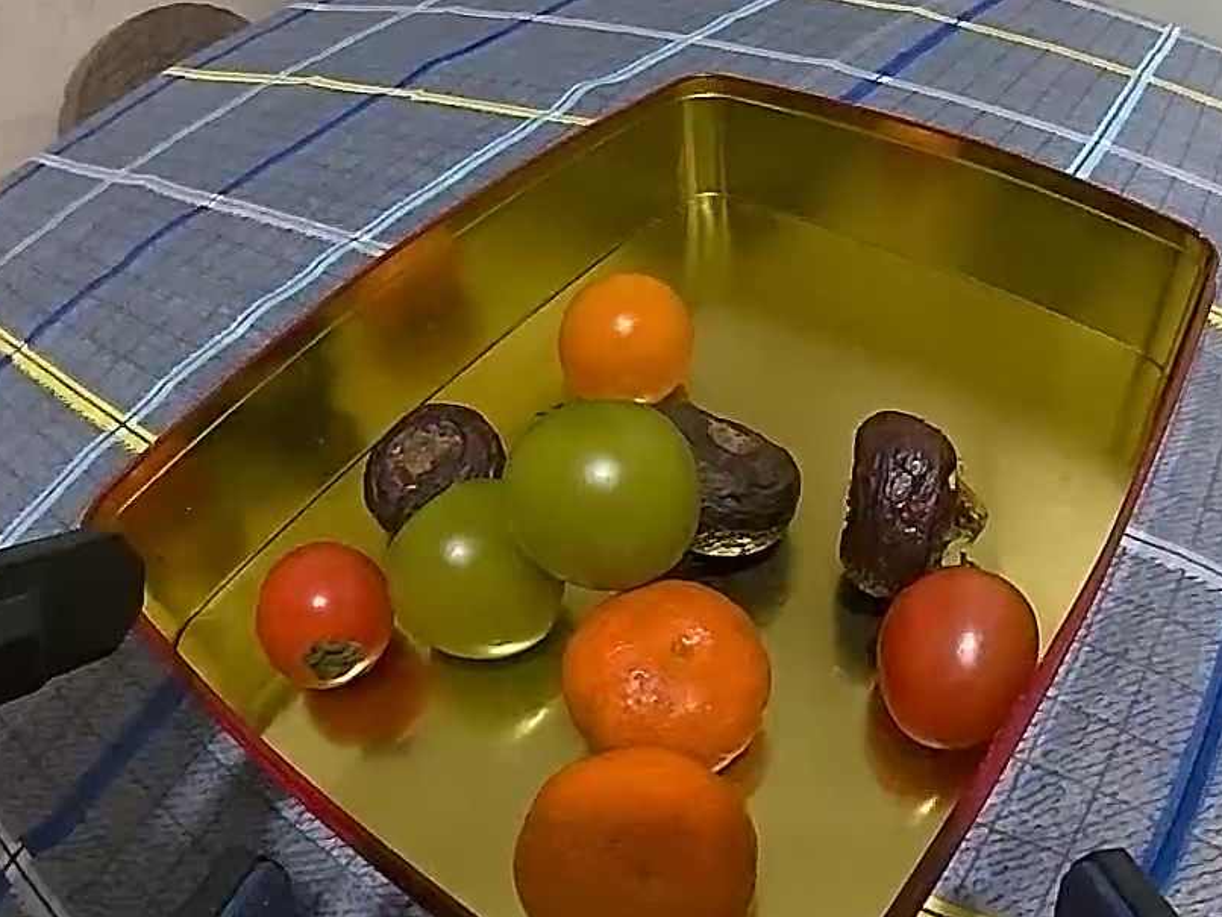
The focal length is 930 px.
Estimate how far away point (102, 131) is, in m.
0.435
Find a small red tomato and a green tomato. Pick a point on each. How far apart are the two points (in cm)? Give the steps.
Small red tomato: at (955, 646), depth ≈ 16.4 cm
Green tomato: at (602, 482), depth ≈ 16.2 cm
Offset in the image plane ≈ 7.0 cm
Depth offset = 16.4 − 16.2 = 0.2 cm
Total distance = √(offset in the image plane² + depth offset²) = √(7.0² + 0.2²) = 7.0 cm
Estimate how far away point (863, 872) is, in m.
0.167
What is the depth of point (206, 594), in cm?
21.0
